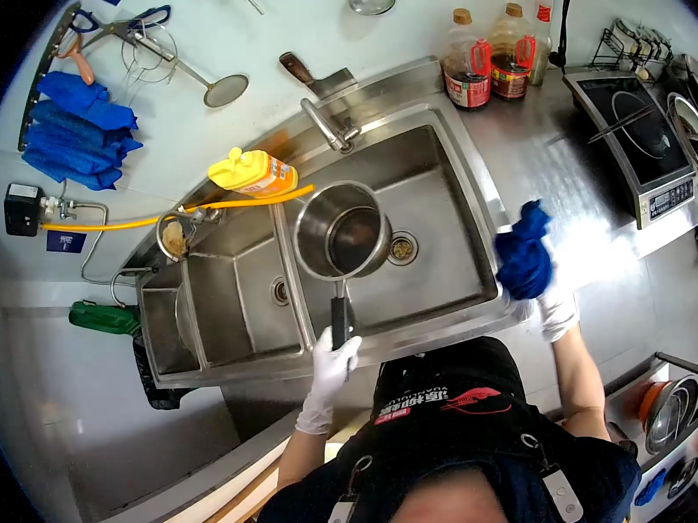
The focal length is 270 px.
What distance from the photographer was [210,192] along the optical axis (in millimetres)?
784

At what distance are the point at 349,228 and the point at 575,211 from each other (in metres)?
0.540

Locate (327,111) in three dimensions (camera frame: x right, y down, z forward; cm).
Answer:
(-6.1, -37.1, 58.6)

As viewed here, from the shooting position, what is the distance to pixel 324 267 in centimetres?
57.5

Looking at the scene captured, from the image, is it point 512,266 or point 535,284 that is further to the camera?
point 512,266

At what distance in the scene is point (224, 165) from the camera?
50.1 centimetres

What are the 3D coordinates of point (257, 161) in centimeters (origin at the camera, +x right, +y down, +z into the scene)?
(-20.3, -22.0, 53.9)

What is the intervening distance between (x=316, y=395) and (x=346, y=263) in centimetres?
28.0

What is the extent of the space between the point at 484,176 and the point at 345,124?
355mm

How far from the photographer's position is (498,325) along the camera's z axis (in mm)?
487

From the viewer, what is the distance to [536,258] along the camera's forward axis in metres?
0.320

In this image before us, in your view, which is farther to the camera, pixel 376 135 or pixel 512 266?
pixel 376 135

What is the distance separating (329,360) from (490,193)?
47.6 centimetres

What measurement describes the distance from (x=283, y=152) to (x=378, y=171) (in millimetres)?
312

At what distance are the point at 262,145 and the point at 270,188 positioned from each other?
0.137m

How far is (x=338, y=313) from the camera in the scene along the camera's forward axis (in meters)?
0.460

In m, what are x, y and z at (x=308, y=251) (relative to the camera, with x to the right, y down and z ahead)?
(-0.089, -0.021, 0.586)

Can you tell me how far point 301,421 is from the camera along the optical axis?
381 mm

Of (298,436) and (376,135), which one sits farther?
(376,135)

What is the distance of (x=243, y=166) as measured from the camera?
0.543 metres

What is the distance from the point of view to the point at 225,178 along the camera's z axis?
0.572 metres
